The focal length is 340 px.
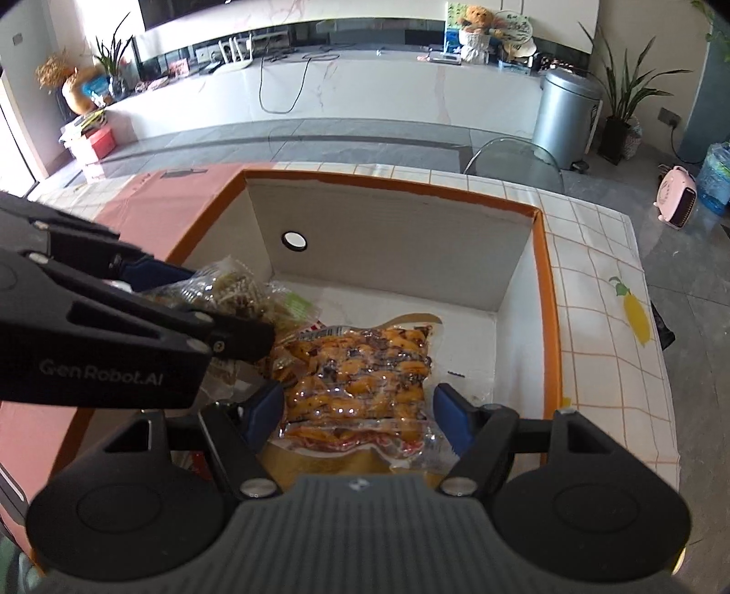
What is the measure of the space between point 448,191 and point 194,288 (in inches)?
6.01

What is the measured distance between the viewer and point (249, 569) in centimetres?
3.8

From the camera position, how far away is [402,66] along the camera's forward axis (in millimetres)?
1186

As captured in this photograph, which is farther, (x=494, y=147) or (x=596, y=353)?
(x=494, y=147)

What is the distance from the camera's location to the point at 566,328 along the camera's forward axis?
0.26 m

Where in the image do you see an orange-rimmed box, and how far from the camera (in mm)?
(545, 256), 164 mm

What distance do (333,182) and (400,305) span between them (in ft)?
0.38

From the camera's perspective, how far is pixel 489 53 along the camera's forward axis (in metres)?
1.15

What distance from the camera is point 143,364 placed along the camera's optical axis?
70mm

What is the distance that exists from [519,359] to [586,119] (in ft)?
4.43

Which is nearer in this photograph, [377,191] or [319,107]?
[377,191]

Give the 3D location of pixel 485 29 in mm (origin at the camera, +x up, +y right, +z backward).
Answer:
(1216, 547, -1047)

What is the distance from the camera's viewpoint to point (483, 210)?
0.651ft

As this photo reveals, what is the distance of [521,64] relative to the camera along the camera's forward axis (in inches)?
44.20

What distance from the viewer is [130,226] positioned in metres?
0.38

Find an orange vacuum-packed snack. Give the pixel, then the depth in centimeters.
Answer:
[356,379], 13.7 centimeters

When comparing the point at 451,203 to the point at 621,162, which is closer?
the point at 451,203

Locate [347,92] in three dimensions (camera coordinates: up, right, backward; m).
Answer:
(0.967, -0.059, -1.324)

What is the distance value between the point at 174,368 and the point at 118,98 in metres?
2.39
